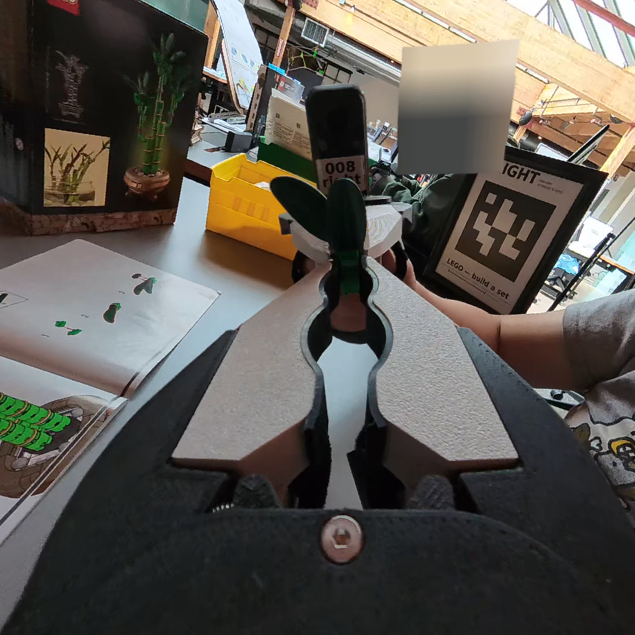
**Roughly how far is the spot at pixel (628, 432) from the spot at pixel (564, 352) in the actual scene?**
About 107 mm.

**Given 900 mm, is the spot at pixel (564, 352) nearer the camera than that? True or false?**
True.

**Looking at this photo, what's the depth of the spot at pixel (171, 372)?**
About 331 mm.

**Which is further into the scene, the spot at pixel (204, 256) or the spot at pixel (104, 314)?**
The spot at pixel (204, 256).

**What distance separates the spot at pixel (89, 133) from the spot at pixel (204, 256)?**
About 188 mm.

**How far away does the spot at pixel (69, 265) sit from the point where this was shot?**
About 403 mm.

